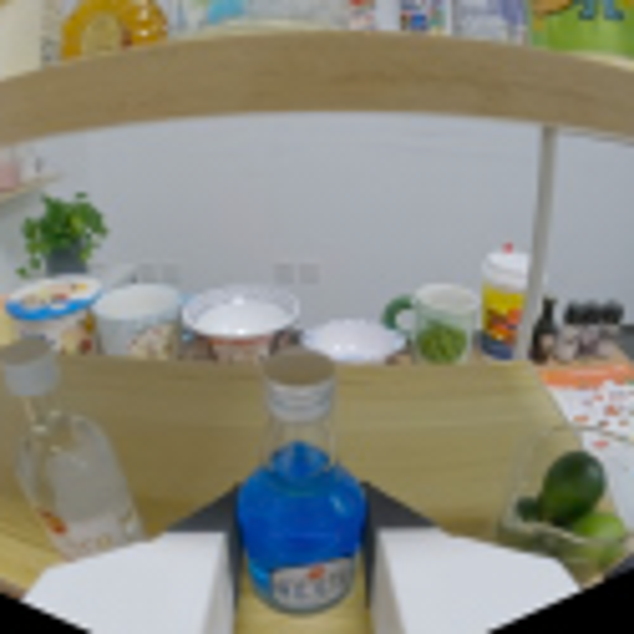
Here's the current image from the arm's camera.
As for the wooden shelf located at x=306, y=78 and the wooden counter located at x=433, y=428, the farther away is the wooden counter.
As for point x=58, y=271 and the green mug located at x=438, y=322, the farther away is point x=58, y=271.
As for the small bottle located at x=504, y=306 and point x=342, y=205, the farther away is point x=342, y=205.
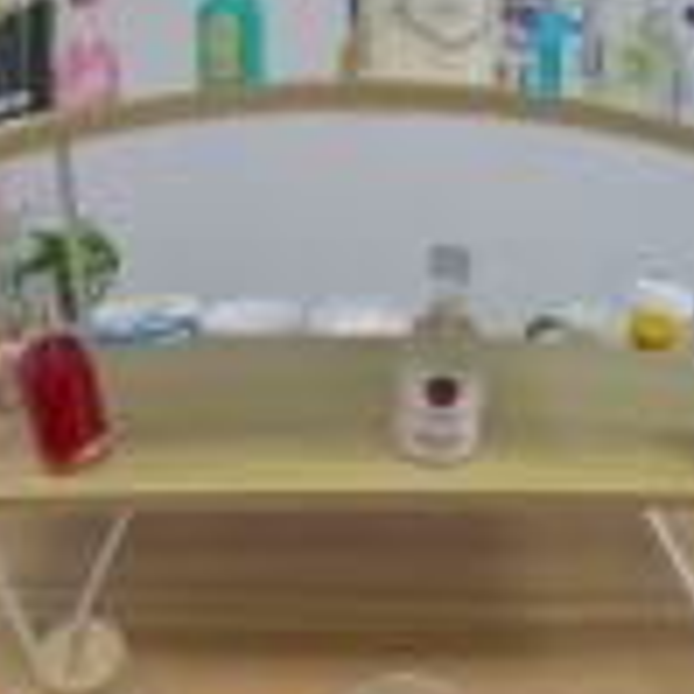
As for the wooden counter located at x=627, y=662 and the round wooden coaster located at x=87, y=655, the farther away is the wooden counter.
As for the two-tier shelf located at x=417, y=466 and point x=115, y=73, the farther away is point x=115, y=73.
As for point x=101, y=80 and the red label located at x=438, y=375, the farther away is point x=101, y=80.
